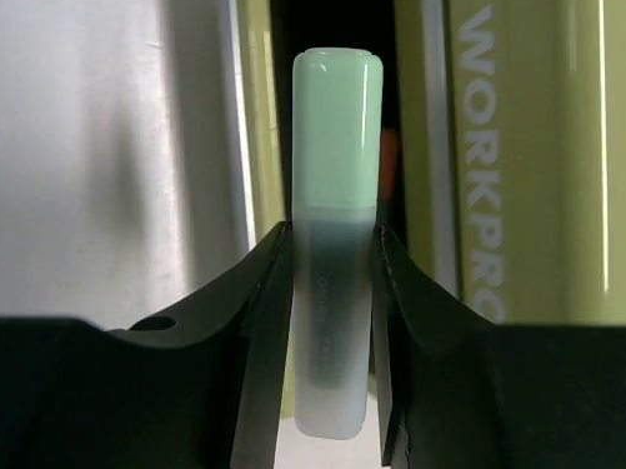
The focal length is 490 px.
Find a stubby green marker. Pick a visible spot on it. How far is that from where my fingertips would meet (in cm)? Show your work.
Where the fingertips would meet: at (334, 233), depth ≈ 14.9 cm
Stubby green marker: at (336, 196), depth ≈ 13.3 cm
Forward = object depth - fingertip depth = 13.3 - 14.9 = -1.6 cm
Right of the fingertips ≈ 0.1 cm
Down from the fingertips ≈ -1.2 cm
Straight-line distance = √(forward² + right² + down²) = √((-1.6)² + 0.1² + (-1.2)²) = 2.0 cm
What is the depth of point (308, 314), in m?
0.139
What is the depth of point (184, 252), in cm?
29.0
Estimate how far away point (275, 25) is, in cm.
29.1
